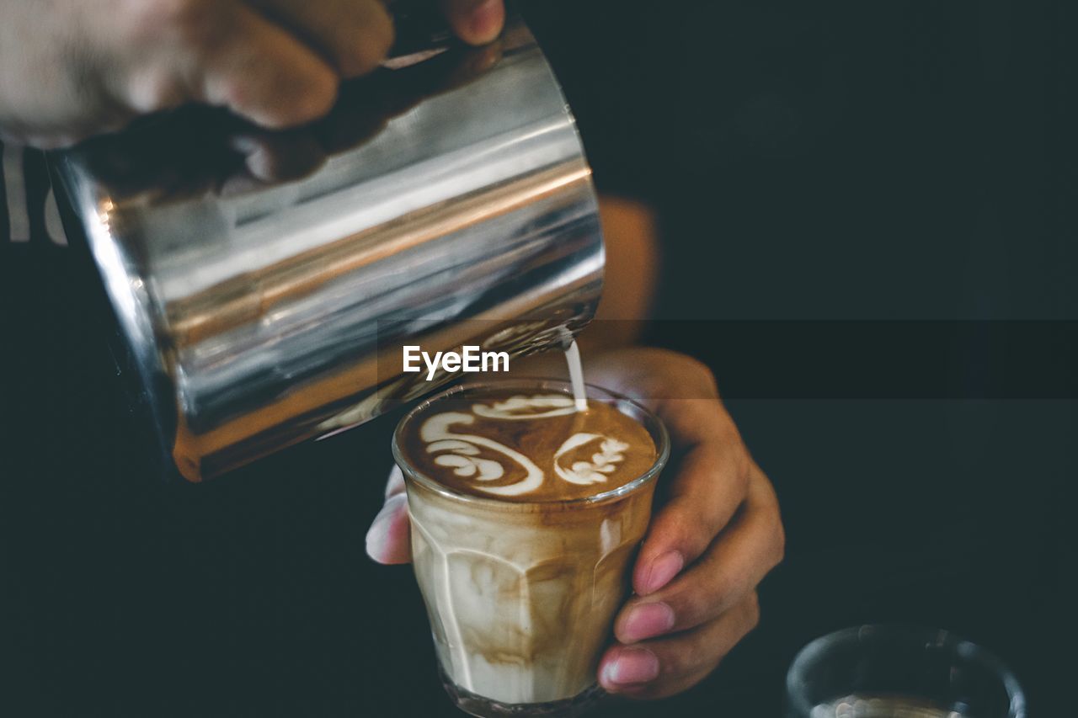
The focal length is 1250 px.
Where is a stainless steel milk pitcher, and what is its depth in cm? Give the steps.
Pixel: (335, 245)
Opposite edges: (115, 318), (585, 167)
Size in pixels = √((585 - 115)² + (318 - 167)²) = 494 px
Real size ≈ 11.0 cm
Depth = focal length · real size / size in pixels = 1250 · 11.0 / 494 = 27.8 cm
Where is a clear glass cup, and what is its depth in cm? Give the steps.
Pixel: (526, 577)
Opposite edges: (500, 713), (562, 383)
Size in pixels = √((562 - 500)² + (713 - 383)²) = 336 px
Real size ≈ 9.3 cm
Depth = focal length · real size / size in pixels = 1250 · 9.3 / 336 = 34.6 cm
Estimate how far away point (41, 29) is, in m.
0.27
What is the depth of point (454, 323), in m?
0.29
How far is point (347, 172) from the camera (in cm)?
27.7
